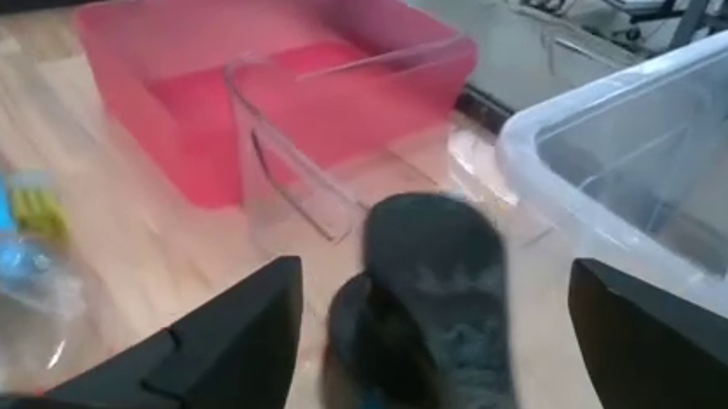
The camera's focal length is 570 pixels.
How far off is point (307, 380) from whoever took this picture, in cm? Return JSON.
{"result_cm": 28.4}

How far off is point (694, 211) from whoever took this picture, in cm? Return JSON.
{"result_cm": 33.4}

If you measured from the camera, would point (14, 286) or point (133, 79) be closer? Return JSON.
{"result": "point (14, 286)"}

